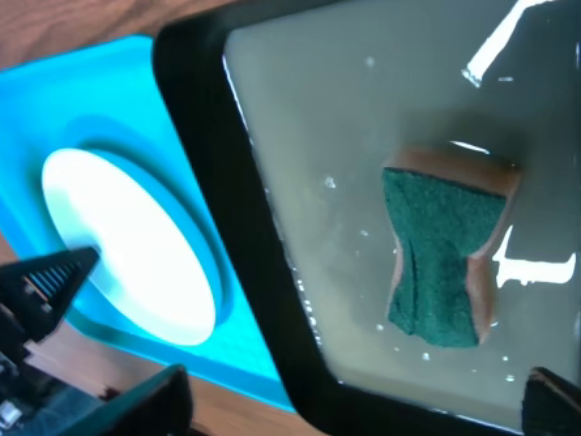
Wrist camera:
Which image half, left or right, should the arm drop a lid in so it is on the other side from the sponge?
left
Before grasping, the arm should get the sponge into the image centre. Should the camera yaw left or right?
right
